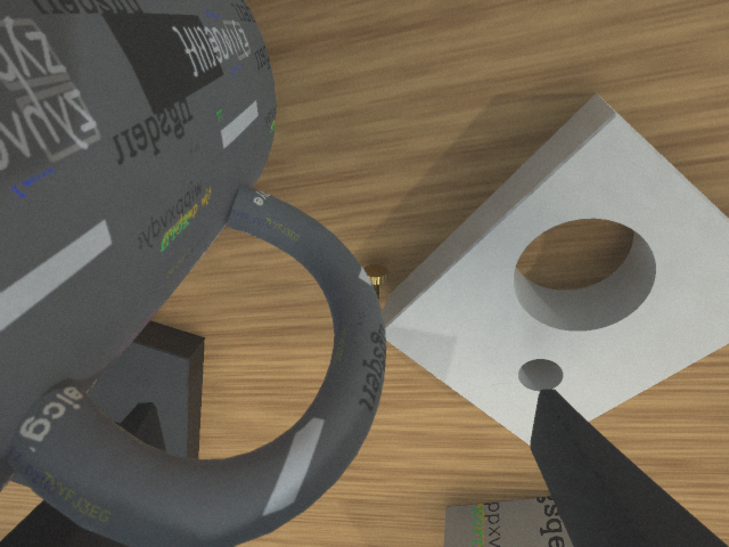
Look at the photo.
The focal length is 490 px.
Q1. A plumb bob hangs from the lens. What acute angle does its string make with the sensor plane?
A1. 57 degrees

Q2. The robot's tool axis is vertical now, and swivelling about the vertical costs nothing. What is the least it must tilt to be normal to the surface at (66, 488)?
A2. 27 degrees

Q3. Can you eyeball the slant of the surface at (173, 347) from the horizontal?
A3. 89 degrees

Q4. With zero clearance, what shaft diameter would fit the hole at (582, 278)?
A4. 30 mm

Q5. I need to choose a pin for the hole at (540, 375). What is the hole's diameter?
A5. 11 mm

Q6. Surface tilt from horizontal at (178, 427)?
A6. 0 degrees

